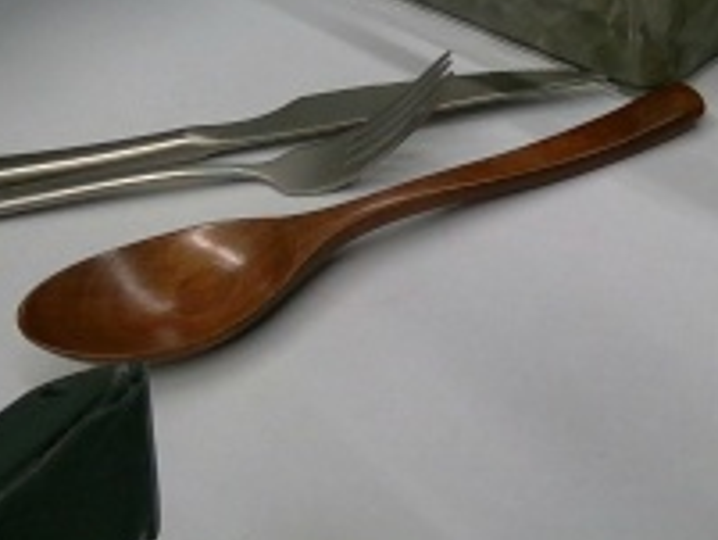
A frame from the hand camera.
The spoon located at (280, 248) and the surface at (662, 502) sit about 106 millimetres from each other.
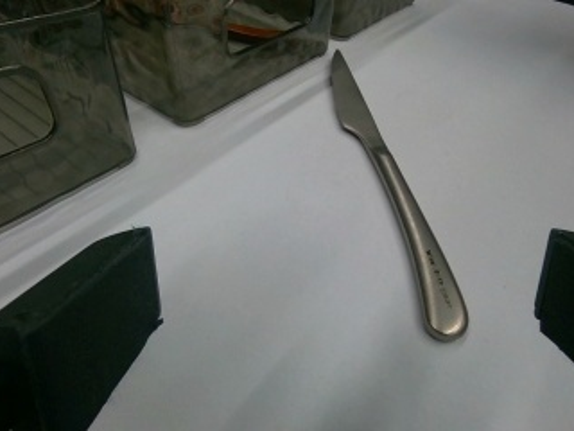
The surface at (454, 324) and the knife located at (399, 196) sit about 71 millimetres from each other.
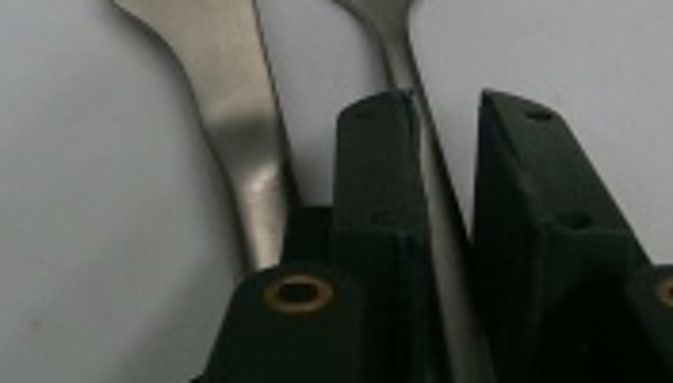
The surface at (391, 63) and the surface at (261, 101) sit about 21 millimetres from each other.
